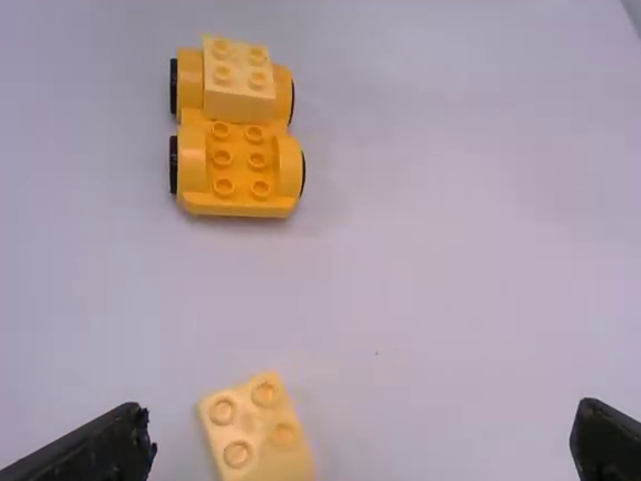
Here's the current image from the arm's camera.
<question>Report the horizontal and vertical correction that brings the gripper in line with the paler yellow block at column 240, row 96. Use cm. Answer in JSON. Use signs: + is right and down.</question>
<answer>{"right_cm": -5.6, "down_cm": -5.6}</answer>
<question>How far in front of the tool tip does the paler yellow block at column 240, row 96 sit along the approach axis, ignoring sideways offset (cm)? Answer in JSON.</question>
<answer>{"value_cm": 14.3}</answer>
